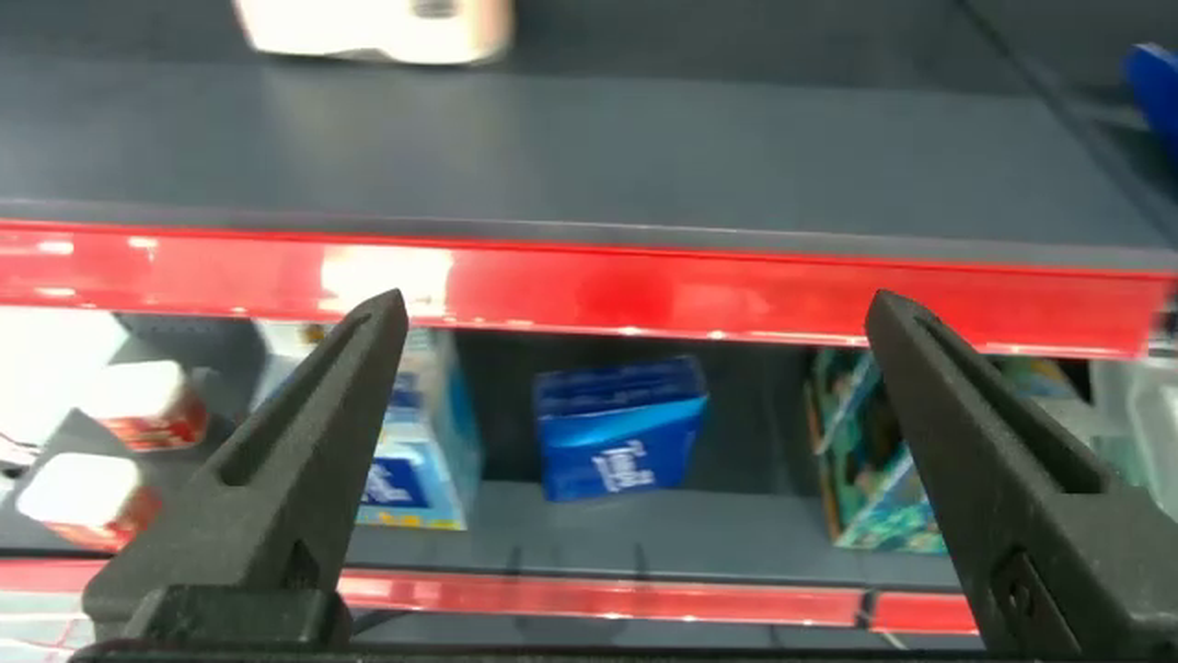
Give the 3D coordinates of the blue tissue pack relative to the camera origin, in centimeters, with the axis convention x right, y down, z forward.
(2.5, 7.0, 52.1)
Using a camera-centered coordinate system with x right, y down, z forward, where is the red strip, in centimeters?
(30.7, 27.2, 58.2)
